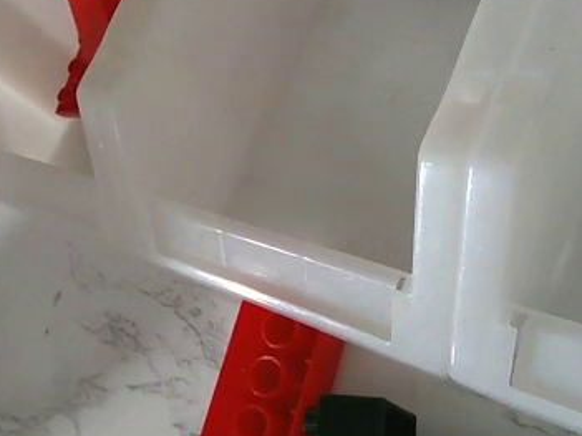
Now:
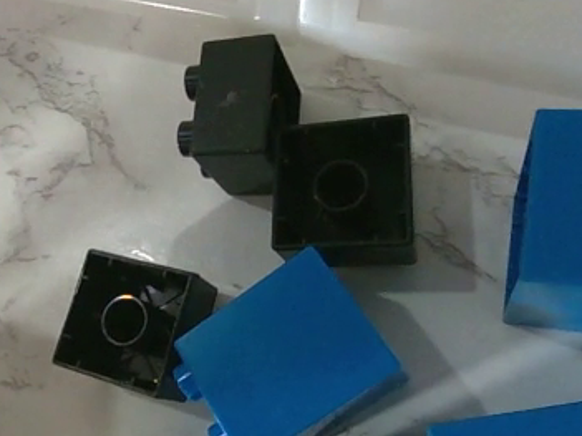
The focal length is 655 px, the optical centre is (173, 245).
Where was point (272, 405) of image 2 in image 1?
out of view
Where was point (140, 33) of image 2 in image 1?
hidden
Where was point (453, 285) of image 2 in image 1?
out of view
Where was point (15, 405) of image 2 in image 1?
out of view
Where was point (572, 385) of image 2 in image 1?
out of view
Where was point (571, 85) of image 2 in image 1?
out of view
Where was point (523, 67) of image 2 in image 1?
out of view
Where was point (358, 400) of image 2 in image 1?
out of view
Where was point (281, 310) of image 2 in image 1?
out of view
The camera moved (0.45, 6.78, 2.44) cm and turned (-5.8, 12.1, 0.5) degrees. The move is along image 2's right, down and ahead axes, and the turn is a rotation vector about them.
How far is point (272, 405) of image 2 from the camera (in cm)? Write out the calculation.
In image 1: out of view, so can't triangulate
Estimated depth ≈ 13.6 cm
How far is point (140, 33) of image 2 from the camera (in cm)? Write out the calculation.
In image 1: hidden, so can't triangulate
Estimated depth ≈ 21.6 cm
